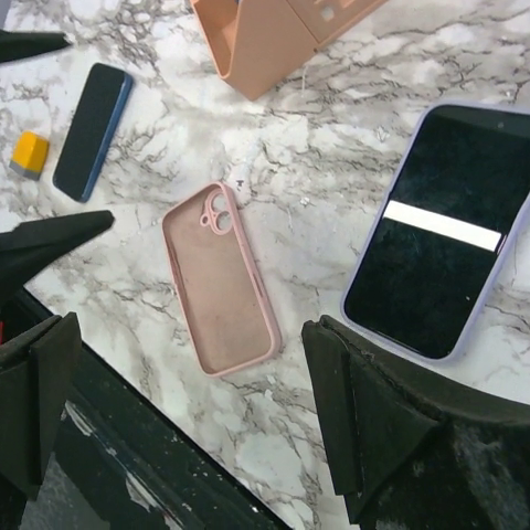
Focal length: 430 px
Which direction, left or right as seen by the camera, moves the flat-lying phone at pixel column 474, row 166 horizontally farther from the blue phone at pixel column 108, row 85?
right

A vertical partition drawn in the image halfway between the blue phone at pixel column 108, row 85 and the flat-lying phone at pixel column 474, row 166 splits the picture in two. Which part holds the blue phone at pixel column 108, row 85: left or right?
left

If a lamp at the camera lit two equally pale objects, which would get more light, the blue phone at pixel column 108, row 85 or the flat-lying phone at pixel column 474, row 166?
the flat-lying phone

